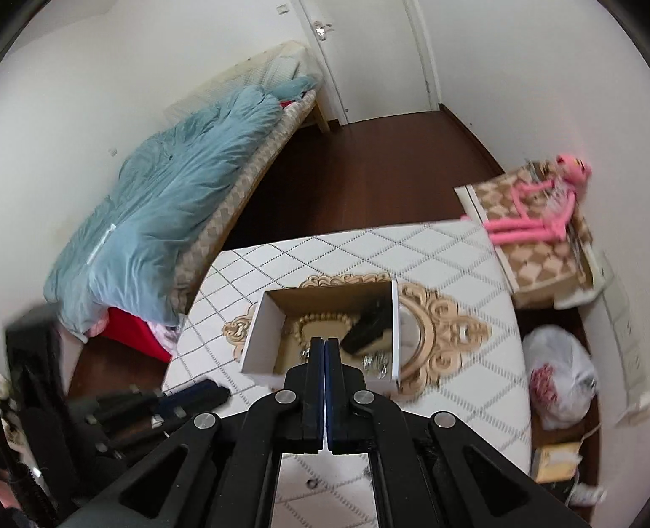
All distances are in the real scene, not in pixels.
the spot at pixel (133,99) / the spot at pixel (431,353) distance: 289cm.
straight-line distance the spot at pixel (264,270) to the spot at pixel (501,286): 41cm.
the spot at pixel (501,286) depth estimate: 31cm.
depth order the spot at pixel (204,112) vs the spot at pixel (431,353) - farther: The spot at pixel (204,112).
depth to the spot at pixel (264,270): 49cm.
estimated depth of the spot at pixel (133,99): 158cm.
camera depth of the spot at pixel (125,361): 109cm.
